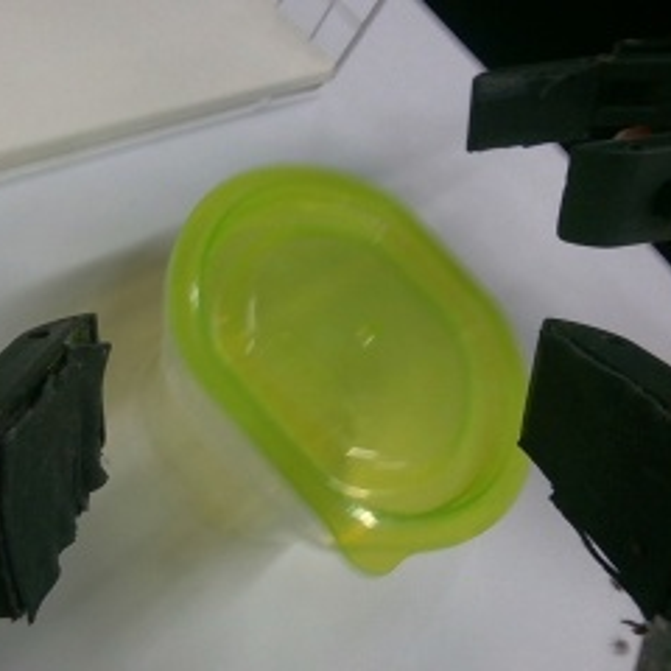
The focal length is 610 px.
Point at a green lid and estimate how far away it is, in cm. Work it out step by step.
Location: (345, 342)
Edge pixels: (216, 192), (496, 519)
Apparent size = √((496 − 216)² + (519 − 192)²) = 430 px
Physical size ≈ 10.3 cm
Depth = focal length × physical size ÷ apparent size = 610 × 10.3 ÷ 430 = 14.6 cm
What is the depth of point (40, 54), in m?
0.213
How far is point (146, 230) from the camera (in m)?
0.214
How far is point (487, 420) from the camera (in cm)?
16.1
